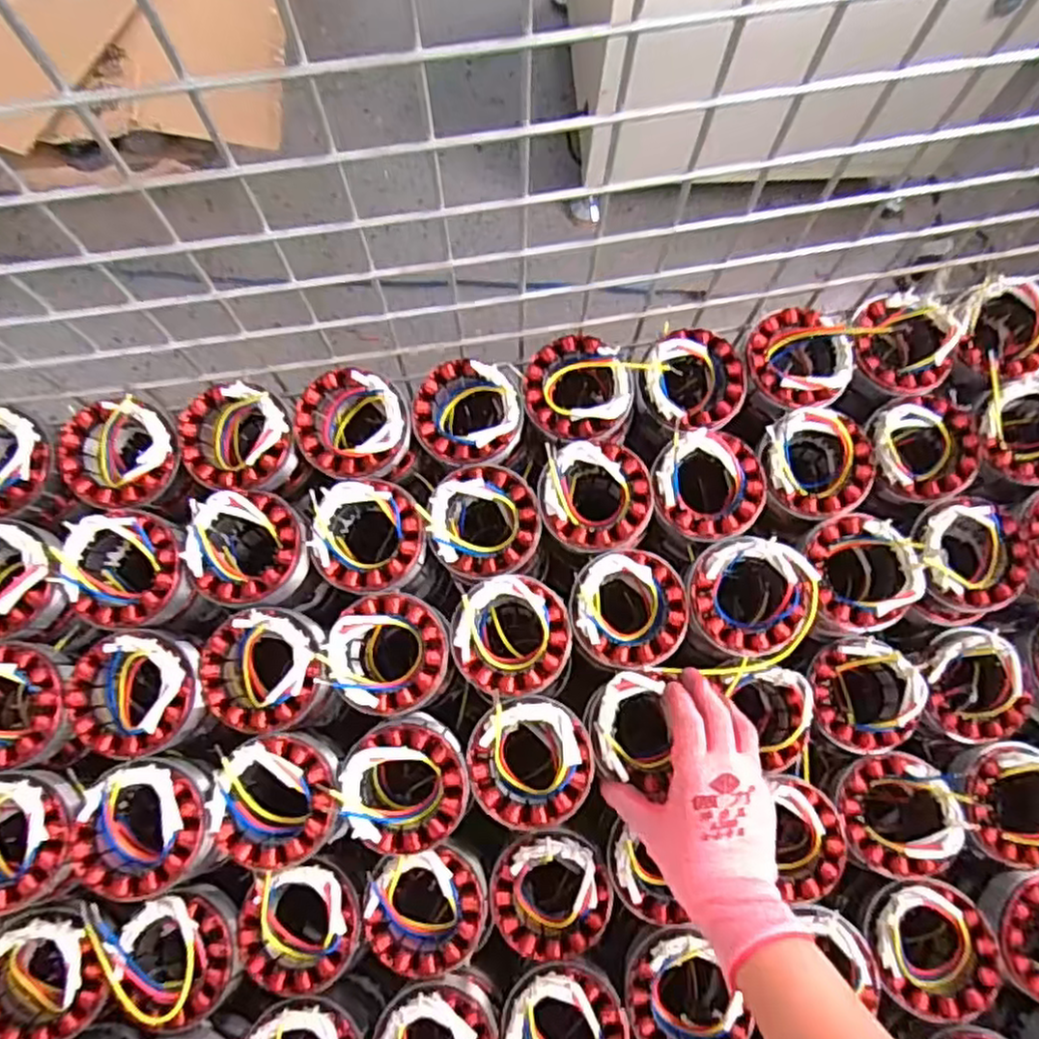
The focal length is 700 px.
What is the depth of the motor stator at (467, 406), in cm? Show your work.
Edge pixels: (411, 413), (522, 413)
Actual span ≈ 8.9 cm
Span in pixels = 522 − 411 = 111 px
Depth = focal length × actual span / span in pixels = 700 × 8.9 / 111 = 56.1 cm
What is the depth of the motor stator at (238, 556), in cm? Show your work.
Edge pixels: (181, 554), (308, 553)
Actual span ≈ 9.4 cm
Span in pixels = √((308 − 181)² + (554 − 553)²) = 127 px
Depth = focal length × actual span / span in pixels = 700 × 9.4 / 127 = 51.8 cm
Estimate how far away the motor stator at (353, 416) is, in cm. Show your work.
Edge pixels: (292, 423), (409, 423)
Actual span ≈ 9.2 cm
Span in pixels = 409 − 292 = 117 px
Depth = focal length × actual span / span in pixels = 700 × 9.2 / 117 = 55.0 cm
